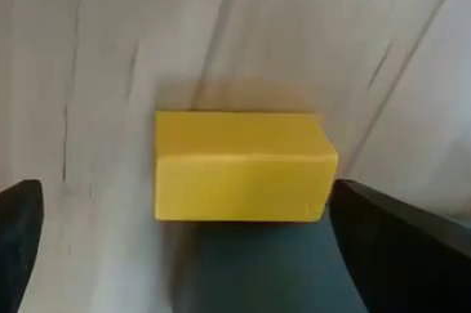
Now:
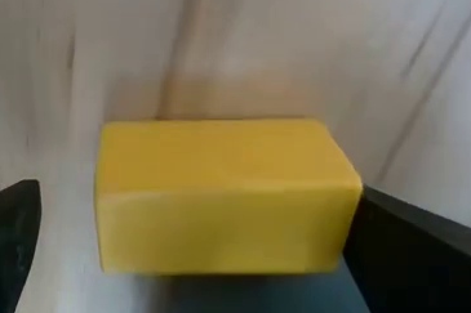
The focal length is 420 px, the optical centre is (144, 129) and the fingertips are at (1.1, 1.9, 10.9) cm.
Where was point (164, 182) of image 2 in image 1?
[202, 152]
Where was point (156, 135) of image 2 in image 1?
[193, 120]
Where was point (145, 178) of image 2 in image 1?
[189, 149]
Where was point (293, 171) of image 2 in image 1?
[290, 147]
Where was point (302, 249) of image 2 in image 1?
[295, 204]
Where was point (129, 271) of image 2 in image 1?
[174, 218]
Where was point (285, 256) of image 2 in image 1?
[282, 209]
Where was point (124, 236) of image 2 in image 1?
[173, 189]
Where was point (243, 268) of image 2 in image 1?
[253, 214]
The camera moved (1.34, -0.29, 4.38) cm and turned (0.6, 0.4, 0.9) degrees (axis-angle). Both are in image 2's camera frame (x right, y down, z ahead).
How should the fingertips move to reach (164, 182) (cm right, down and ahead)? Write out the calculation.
In image 1: (202, 152)
Lens distortion: small
With the camera's turn undone = (202, 152) rotated by (-0.6, -0.4, -0.9) degrees = (199, 155)
Parallax in x = 199 − 164 = 35 px
Pixels from centre = 199 − 144 = 55 px
Depth = (focal length × move right − pixels from centre × move ahead) ÷ parallax = (420 × 1.34 − 55 × 4.38) ÷ 35 = (562.8 − 240.9) ÷ 35 = 321.9 ÷ 35 = 9.2 cm
Right of the camera = (x − centre x) × depth ÷ focal length = (164 − 144) × 9.2 ÷ 420 = 0.4 cm
Down from the camera = (y − centre y) × depth ÷ focal length = (182 − 129) × 9.2 ÷ 420 = 1.2 cm
Offset = (right, down, depth) − fingertips = (0.4, 1.2, 9.2) − (1.1, 1.9, 10.9) = (-0.7, -0.7, -1.7) cm
Between the fingers? maybe
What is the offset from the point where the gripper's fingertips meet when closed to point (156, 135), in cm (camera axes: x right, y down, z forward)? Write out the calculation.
In image 1: (193, 120)
Lens distortion: small
With the camera's turn undone = (193, 120) rotated by (-0.6, -0.4, -0.9) degrees = (190, 124)
Parallax in x = 190 − 156 = 34 px
Pixels from centre = 190 − 144 = 46 px
Depth = (focal length × move right − pixels from centre × move ahead) ÷ parallax = (420 × 1.34 − 46 × 4.38) ÷ 34 = (562.8 − 201.48) ÷ 34 = 361.32 ÷ 34 = 10.6 cm
Right of the camera = (x − centre x) × depth ÷ focal length = (156 − 144) × 10.6 ÷ 420 = 0.3 cm
Down from the camera = (y − centre y) × depth ÷ focal length = (135 − 129) × 10.6 ÷ 420 = 0.2 cm
Offset = (right, down, depth) − fingertips = (0.3, 0.2, 10.6) − (1.1, 1.9, 10.9) = (-0.8, -1.7, -0.3) cm
Between the fingers? maybe
